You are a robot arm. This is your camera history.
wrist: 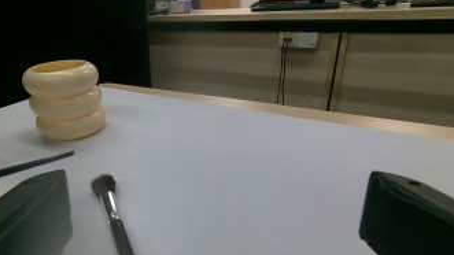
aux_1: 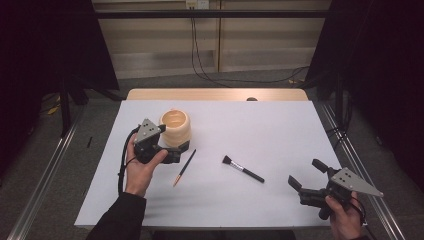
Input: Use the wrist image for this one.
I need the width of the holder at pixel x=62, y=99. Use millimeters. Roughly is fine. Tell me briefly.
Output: Measured across, the holder at pixel x=62, y=99 comes to 97 millimeters.
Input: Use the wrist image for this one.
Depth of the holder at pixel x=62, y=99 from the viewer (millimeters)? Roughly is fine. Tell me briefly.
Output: Measured from the camera, the holder at pixel x=62, y=99 is 399 millimeters away.
